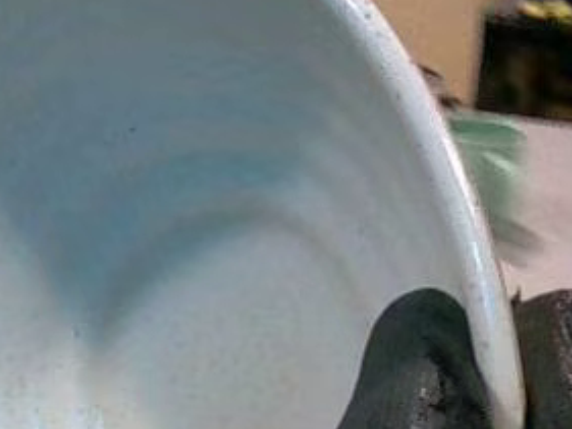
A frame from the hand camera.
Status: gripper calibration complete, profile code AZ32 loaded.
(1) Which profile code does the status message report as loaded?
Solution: Profile code AZ32.
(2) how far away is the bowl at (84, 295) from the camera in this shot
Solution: About 157 millimetres from the camera.
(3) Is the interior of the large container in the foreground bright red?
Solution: No, the interior of the container is not bright red.
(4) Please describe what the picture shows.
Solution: The picture shows a close view into a pale, rounded, bowl-like container whose rim lies between two dark gripper fingers, with a blurred green object and a dark object in the background.
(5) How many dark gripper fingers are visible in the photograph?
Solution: Two gripper fingers.
